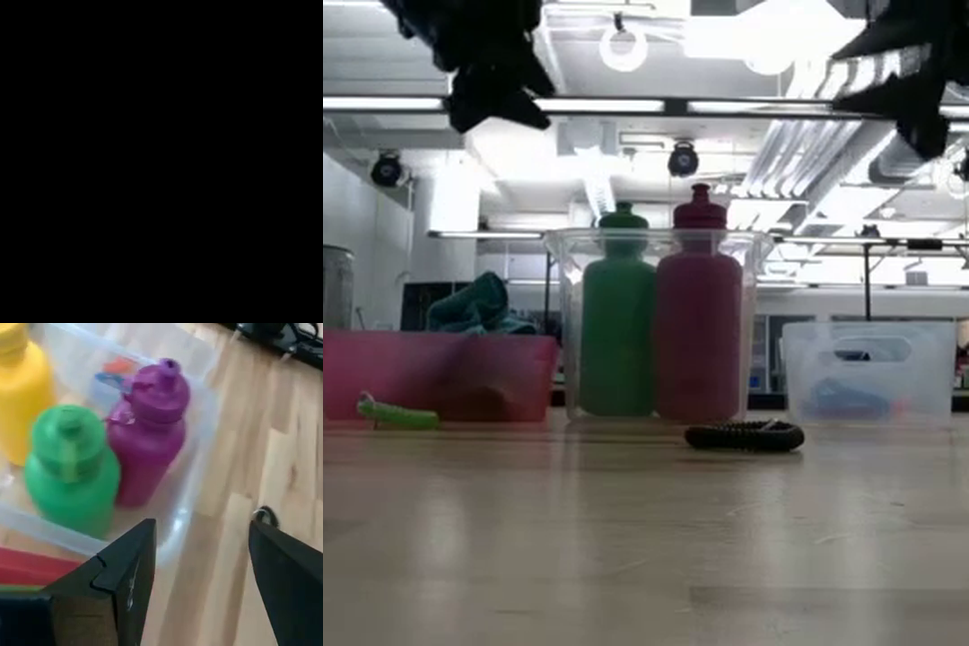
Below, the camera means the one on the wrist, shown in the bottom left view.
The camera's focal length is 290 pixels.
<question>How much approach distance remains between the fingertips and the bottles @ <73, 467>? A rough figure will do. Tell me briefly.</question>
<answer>The approach-axis offset between the TCP and the bottles @ <73, 467> is 7 centimeters.</answer>
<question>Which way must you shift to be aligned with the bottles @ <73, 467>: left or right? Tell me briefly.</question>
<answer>The side of the gripper that the bottles @ <73, 467> is on is the left.</answer>
